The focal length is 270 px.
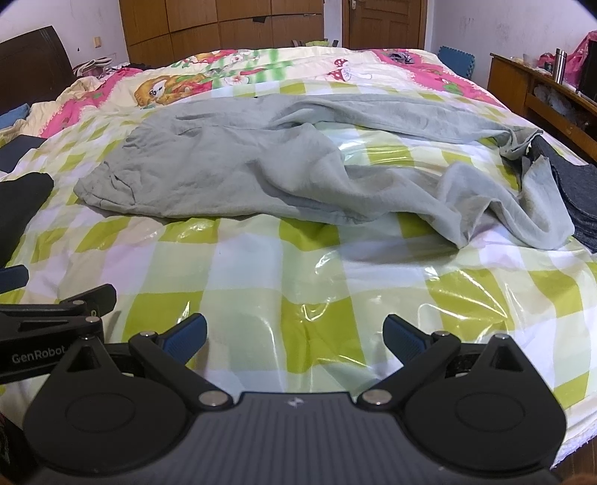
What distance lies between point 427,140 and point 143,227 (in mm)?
387

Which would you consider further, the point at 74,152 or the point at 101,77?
the point at 101,77

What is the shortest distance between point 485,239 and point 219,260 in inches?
8.64

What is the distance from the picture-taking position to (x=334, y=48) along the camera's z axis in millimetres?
914

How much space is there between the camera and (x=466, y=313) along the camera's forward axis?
15.2 cm

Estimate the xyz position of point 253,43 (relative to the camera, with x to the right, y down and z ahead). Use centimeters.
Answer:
(-30.7, -164.6, 174.7)

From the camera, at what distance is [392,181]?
19.1cm

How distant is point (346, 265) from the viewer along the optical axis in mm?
208

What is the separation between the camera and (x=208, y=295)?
0.180 meters

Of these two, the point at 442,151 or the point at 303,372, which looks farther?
the point at 442,151

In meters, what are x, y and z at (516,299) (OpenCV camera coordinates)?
(0.162, 0.036, 0.150)

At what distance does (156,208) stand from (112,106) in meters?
0.767

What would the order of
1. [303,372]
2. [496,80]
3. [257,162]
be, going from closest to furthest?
[303,372]
[257,162]
[496,80]

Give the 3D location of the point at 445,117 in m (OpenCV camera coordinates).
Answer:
(0.267, -0.233, 0.393)

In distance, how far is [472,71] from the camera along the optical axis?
1.605m

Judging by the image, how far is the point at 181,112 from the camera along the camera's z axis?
1.470 feet

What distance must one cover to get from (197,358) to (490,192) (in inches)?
11.32

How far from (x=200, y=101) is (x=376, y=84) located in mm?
411

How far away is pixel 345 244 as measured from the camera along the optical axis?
228 mm

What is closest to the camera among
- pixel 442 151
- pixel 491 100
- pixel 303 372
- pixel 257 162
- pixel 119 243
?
pixel 303 372

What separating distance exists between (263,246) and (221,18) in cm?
230.7

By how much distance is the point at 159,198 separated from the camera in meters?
0.266

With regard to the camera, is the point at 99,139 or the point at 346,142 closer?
the point at 346,142
